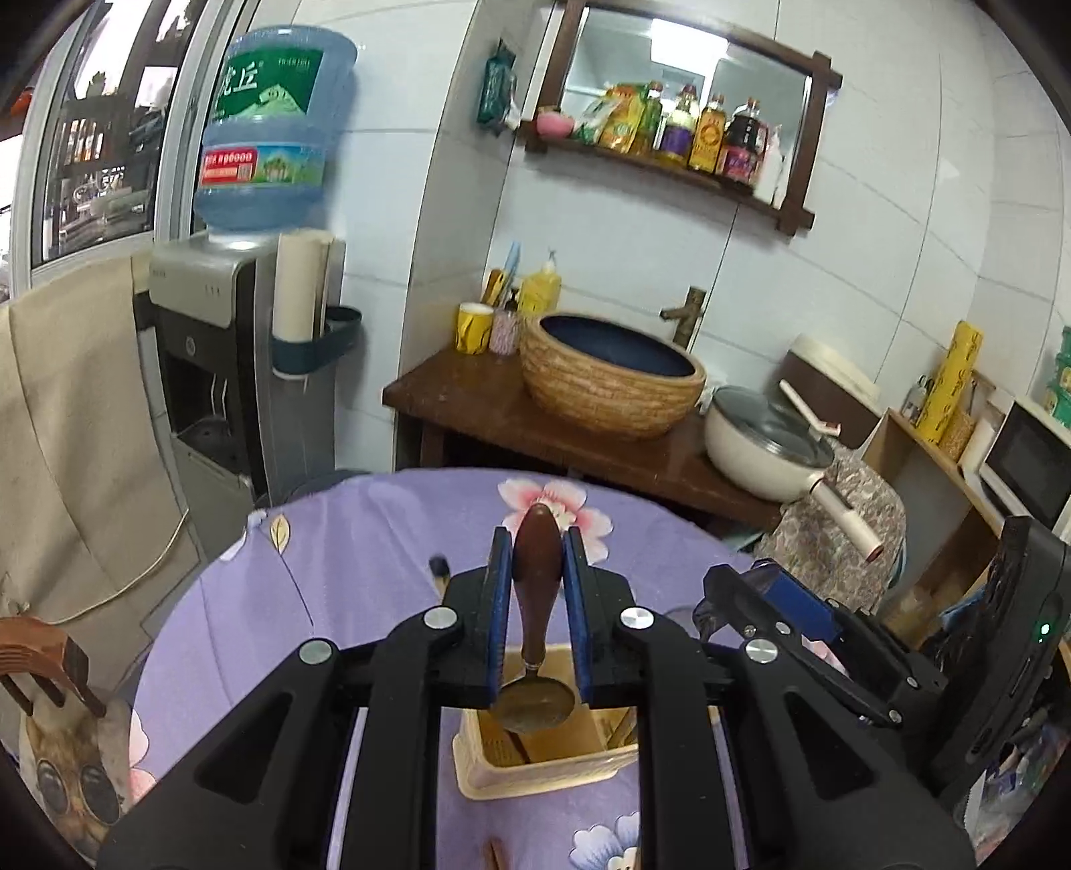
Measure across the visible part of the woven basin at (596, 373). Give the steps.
True size ≈ 33.9 cm
Opposite edges: (520, 347), (692, 407)
Apparent size = √((692 − 520)² + (407 − 347)²) = 182 px
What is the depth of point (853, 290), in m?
0.816
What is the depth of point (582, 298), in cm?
102.0
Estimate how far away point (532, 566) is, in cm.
11.2
